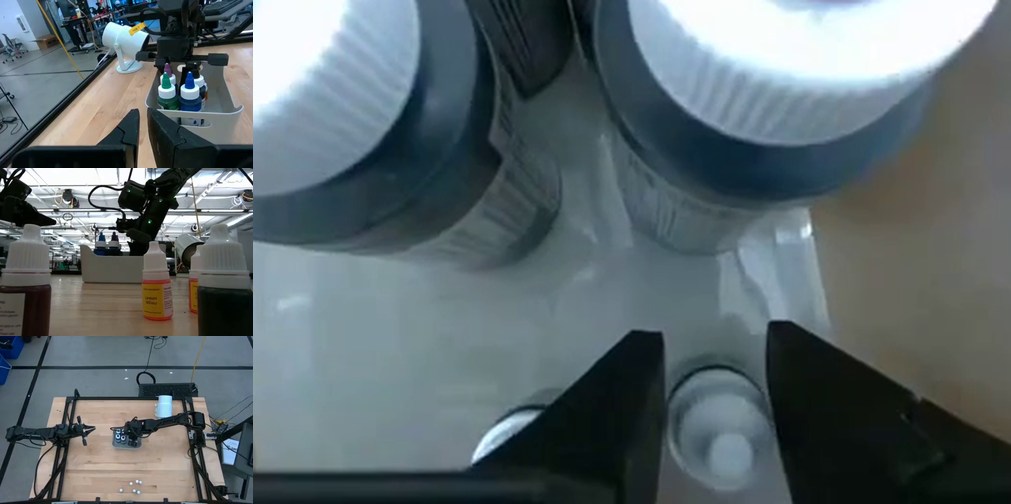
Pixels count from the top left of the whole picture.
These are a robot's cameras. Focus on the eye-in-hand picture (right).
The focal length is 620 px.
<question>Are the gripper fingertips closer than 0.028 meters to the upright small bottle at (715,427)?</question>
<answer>yes</answer>
